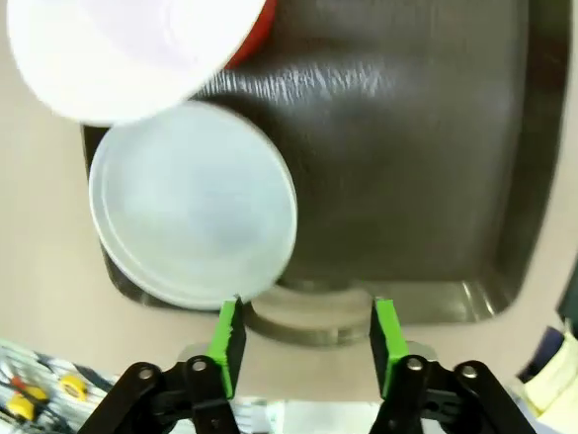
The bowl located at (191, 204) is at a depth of 0.213 metres.
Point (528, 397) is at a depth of 0.700 metres.
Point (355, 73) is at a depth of 0.184 metres.
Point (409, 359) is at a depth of 0.100 metres.
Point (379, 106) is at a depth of 0.190 metres.
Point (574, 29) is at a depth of 0.155 metres.
